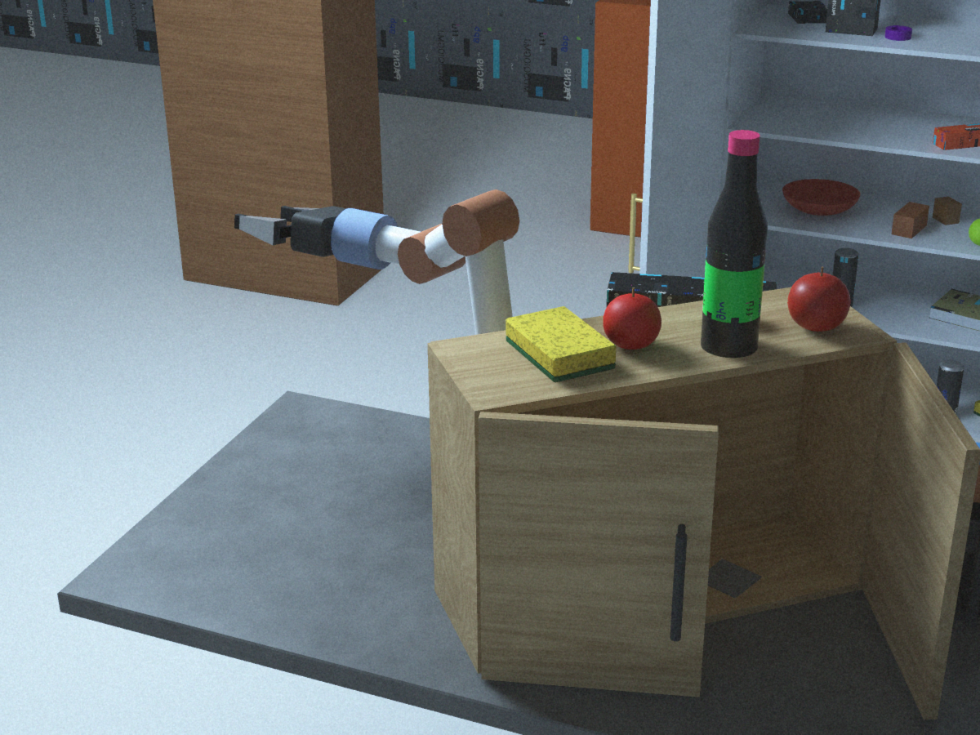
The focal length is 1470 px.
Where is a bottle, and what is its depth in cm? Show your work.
Location: (735, 256)
Endpoints: (728, 357), (744, 130)
Apparent size = sqrt((744 - 728)^2 + (357 - 130)^2) = 228 px
Physical size ≈ 23.7 cm
Depth = focal length * physical size / apparent size = 1470 * 23.7 / 228 = 152.8 cm
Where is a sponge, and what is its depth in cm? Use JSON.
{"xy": [560, 344], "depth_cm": 149.9}
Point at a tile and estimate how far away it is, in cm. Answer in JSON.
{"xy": [731, 578], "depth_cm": 170.4}
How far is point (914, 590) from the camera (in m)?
1.51
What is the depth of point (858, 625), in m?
1.64
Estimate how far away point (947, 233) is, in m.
3.23
